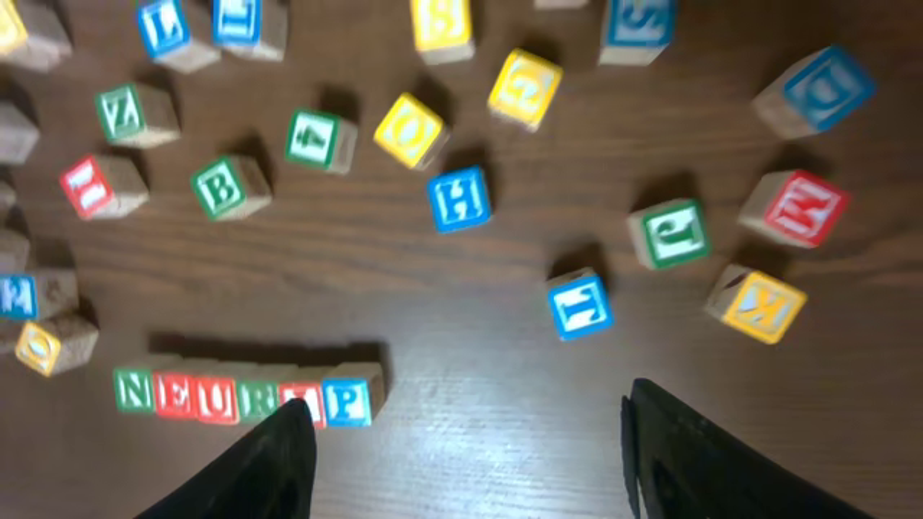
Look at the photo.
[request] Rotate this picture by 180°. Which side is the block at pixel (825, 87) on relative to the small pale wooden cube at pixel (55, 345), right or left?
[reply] left
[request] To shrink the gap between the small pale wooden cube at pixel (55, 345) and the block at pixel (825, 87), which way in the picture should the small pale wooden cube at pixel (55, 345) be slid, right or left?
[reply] right
